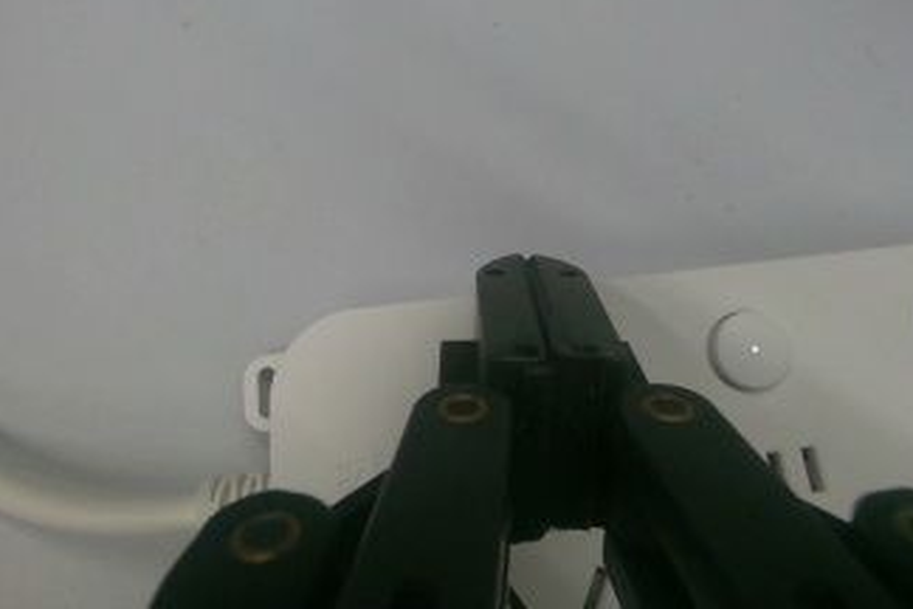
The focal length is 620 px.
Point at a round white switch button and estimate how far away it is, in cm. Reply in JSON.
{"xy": [748, 342], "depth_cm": 11.9}
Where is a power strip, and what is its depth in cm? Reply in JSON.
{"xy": [869, 356], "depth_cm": 11.9}
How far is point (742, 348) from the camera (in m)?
0.12
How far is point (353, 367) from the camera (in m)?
0.12
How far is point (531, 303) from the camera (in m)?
0.09
